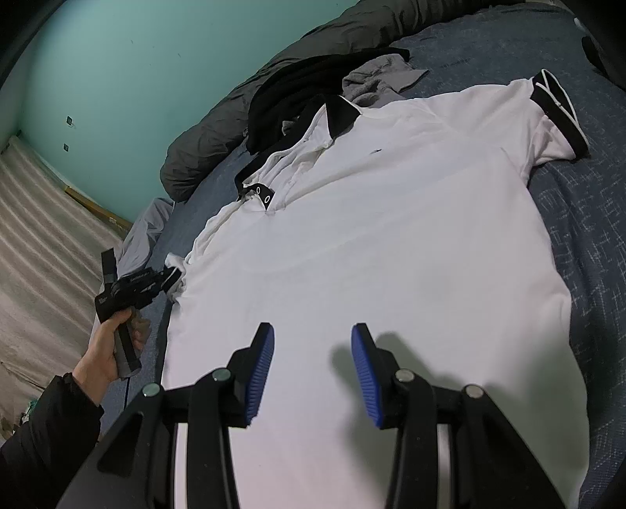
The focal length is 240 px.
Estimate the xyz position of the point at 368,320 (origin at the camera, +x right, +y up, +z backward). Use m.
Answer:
(0.034, -0.032, -0.139)

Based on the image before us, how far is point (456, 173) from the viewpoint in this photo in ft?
0.468

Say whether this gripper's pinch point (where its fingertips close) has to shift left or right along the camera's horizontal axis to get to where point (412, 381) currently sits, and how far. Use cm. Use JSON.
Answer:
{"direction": "right", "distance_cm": 3.4}

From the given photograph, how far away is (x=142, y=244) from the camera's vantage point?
1.044 m

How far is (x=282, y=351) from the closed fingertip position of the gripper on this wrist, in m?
0.056

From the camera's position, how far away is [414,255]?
0.140 metres

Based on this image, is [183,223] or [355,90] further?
[183,223]

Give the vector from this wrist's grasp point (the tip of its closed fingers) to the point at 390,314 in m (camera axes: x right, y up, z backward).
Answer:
(0.044, 0.009, -0.002)

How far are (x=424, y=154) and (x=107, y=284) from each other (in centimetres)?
45.2

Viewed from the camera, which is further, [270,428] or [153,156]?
[153,156]

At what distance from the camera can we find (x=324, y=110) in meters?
0.324

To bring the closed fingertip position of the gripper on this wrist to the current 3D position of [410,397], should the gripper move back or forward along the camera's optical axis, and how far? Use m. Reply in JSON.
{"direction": "back", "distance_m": 0.065}

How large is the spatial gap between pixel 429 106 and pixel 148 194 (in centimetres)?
173.6

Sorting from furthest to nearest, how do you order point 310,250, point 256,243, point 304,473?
point 256,243
point 310,250
point 304,473

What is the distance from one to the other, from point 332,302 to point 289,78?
0.442 meters

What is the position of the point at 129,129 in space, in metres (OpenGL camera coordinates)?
(-1.090, 0.822, -0.935)

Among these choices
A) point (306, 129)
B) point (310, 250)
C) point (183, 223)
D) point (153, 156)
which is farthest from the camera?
point (153, 156)

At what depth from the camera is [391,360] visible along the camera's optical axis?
87mm

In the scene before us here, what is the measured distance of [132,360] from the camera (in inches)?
10.61

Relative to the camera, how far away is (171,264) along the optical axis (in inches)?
15.77

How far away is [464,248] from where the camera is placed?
118 millimetres

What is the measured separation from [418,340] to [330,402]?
0.062 metres

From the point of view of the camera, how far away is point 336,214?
0.212m

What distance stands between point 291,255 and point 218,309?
0.393ft

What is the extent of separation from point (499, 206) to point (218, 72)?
1206mm

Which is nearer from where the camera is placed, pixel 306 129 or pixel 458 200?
pixel 458 200

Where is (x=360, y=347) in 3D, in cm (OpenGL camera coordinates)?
(2.1, -3.5, -9.9)
